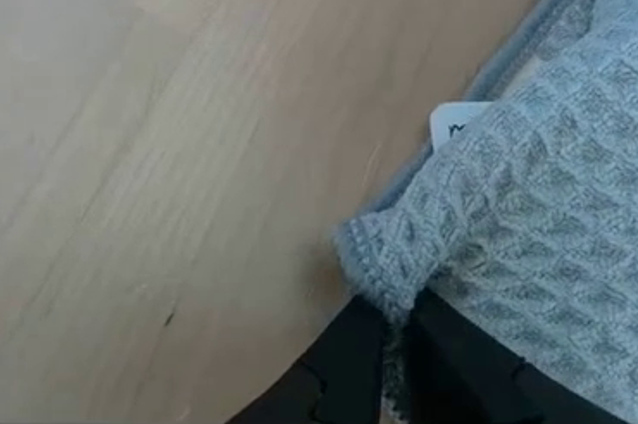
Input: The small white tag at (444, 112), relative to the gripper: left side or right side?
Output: Right.
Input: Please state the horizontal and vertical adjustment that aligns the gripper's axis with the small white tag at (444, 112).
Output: 14 millimetres right / 34 millimetres up.
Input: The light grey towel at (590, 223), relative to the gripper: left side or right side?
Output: Right.
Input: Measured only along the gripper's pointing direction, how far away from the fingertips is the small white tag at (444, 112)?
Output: 24 millimetres.
